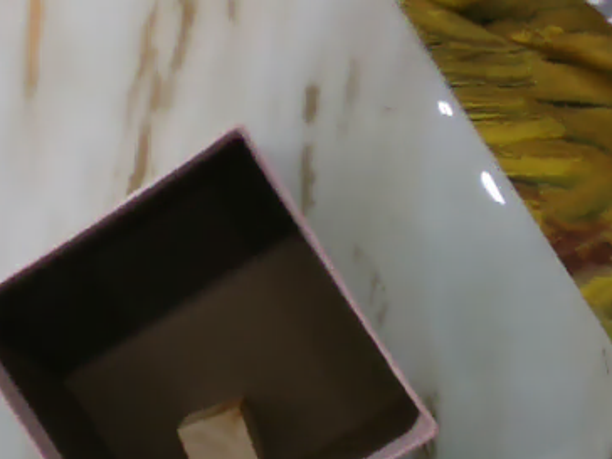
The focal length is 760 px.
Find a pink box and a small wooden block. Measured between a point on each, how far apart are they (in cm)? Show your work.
Pink box: at (184, 311), depth ≈ 37.2 cm
Small wooden block: at (217, 436), depth ≈ 34.4 cm
Gap in the image plane ≈ 5.9 cm
Depth gap = 37.2 - 34.4 = 2.8 cm
Straight-line distance = √(gap in the image plane² + depth gap²) = √(5.9² + 2.8²) = 6.5 cm
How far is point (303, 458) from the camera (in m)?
0.372
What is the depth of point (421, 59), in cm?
36.2
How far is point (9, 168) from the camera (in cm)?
37.5
